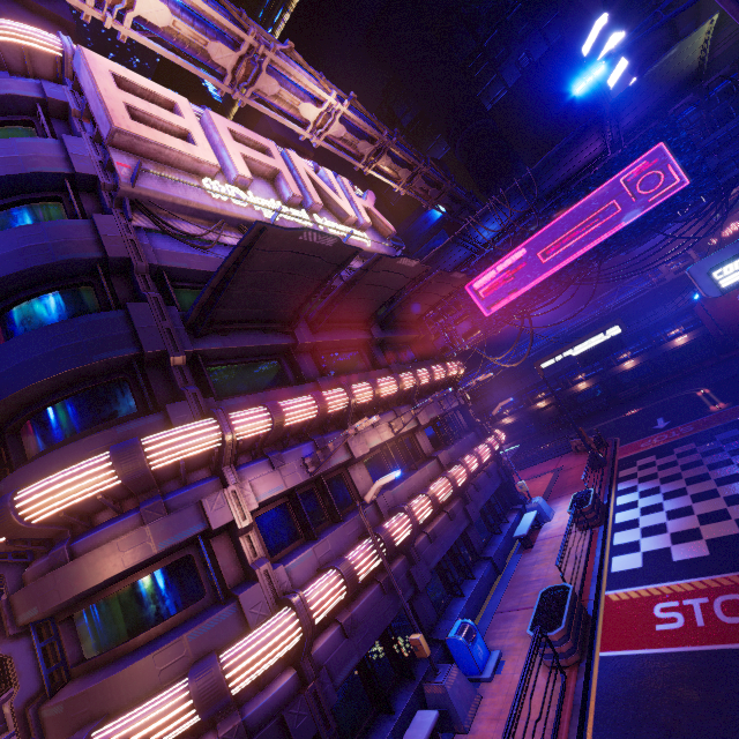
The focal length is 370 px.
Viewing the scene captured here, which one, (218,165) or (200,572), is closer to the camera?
(200,572)

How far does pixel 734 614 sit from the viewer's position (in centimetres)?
854

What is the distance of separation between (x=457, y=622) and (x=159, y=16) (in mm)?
22734

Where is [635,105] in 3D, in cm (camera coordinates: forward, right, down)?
(1781, 1283, -1272)

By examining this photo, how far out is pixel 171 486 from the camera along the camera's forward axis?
8750 millimetres

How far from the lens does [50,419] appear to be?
9070mm

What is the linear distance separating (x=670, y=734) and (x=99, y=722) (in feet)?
34.7

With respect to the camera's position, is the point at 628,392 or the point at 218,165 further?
the point at 628,392

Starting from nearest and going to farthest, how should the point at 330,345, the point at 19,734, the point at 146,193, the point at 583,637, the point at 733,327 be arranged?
1. the point at 19,734
2. the point at 583,637
3. the point at 146,193
4. the point at 330,345
5. the point at 733,327

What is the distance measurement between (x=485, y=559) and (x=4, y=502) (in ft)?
52.1

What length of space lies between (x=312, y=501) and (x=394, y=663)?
5148 mm

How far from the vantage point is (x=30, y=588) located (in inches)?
307

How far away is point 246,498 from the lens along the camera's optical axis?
9.38 metres

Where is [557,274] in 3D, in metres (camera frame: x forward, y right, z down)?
(23.09, 11.73, -5.95)

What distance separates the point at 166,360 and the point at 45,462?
3.33m

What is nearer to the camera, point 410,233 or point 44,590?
point 44,590

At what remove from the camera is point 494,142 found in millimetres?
57938

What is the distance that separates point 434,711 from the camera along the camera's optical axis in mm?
8914

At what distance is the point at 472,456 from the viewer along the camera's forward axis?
17.4 metres

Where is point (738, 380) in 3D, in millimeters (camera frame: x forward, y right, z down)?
(25641, 25601, 761)

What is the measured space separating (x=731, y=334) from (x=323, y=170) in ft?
134

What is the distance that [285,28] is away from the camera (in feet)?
223

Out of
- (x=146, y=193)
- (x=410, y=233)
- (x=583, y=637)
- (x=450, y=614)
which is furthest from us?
(x=410, y=233)
